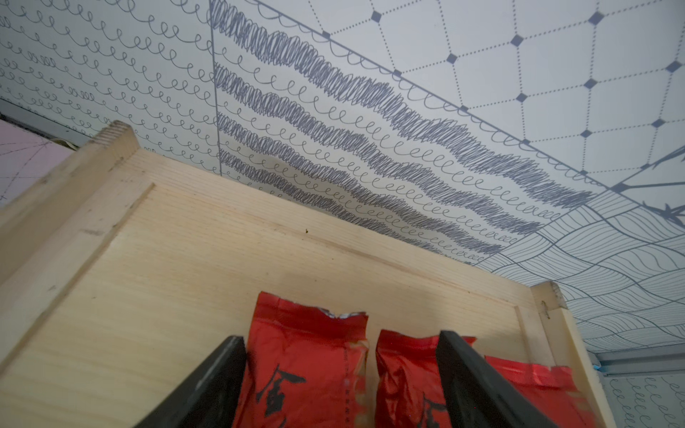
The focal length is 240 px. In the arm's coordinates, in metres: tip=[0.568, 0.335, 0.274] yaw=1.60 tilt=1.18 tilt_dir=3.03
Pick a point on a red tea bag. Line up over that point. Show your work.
Red tea bag: pixel (284, 388)
Spot straight below the gripper: (319, 361)
Gap right in the image ≈ -0.019 m
Gap up in the image ≈ -0.014 m
Image right, in the arm's axes = (cos(yaw), sin(yaw)) = (cos(1.60), sin(1.60)) = (-0.029, 1.000)
Image up, in the arm's axes = (-sin(yaw), cos(yaw)) = (-1.000, -0.029)
Move = gap right · image right + gap up · image up = -0.019 · (-0.029, 1.000) + (-0.014) · (-1.000, -0.029) = (0.015, -0.019) m
Target = tip + move = (0.568, 0.335) + (0.015, -0.019) = (0.583, 0.316) m
Length of the move = √(0.015² + (-0.019)²) = 0.024 m
Lined up already (within 0.02 m)? 0.024 ≥ 0.02, so no
